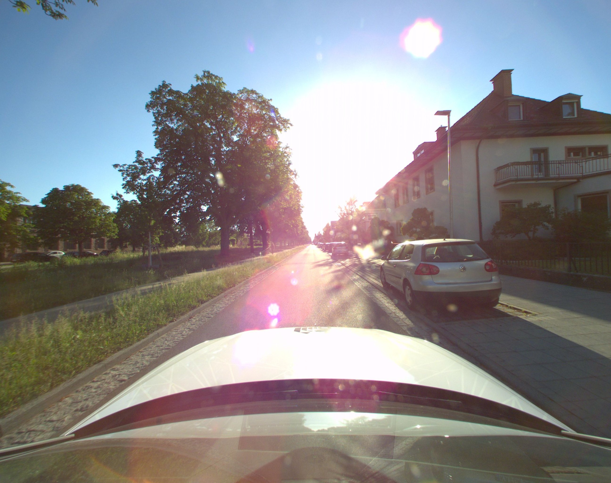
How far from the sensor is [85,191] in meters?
33.2

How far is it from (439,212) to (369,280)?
11677 millimetres

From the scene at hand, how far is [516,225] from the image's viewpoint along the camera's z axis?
1208 centimetres

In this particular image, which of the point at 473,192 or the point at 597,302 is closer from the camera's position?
the point at 597,302

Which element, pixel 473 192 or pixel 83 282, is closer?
pixel 83 282

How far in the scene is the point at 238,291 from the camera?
7455mm

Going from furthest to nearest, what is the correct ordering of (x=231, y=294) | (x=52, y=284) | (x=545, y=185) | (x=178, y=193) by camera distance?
(x=178, y=193), (x=545, y=185), (x=52, y=284), (x=231, y=294)

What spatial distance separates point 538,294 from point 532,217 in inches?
357

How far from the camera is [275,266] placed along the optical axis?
16440 mm

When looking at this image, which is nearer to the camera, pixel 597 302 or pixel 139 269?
pixel 597 302

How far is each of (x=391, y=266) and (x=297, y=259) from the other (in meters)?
16.2

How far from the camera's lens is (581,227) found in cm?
1183

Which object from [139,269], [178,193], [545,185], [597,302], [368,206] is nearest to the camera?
[597,302]

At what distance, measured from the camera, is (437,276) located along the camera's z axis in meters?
4.49

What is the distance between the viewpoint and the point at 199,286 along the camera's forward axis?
7.34 m

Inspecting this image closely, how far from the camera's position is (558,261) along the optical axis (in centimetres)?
998

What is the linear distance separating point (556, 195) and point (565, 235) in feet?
11.4

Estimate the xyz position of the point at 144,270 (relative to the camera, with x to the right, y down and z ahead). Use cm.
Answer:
(-827, 150, 1144)

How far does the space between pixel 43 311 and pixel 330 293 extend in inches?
266

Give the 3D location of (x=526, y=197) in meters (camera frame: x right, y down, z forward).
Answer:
(13.50, -2.60, 14.25)

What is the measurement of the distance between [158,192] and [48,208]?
30.5 meters

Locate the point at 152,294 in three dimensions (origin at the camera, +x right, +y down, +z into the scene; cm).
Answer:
(-405, 139, 590)

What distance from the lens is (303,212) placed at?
41.3m
